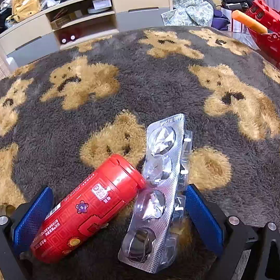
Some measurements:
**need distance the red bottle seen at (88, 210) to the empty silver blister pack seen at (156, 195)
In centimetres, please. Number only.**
4.1

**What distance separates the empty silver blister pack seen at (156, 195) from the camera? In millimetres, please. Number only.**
93

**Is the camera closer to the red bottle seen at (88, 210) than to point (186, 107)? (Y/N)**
Y

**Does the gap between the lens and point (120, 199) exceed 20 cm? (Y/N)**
N

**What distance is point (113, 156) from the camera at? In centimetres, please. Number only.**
10.4

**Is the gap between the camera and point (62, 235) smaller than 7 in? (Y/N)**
Y

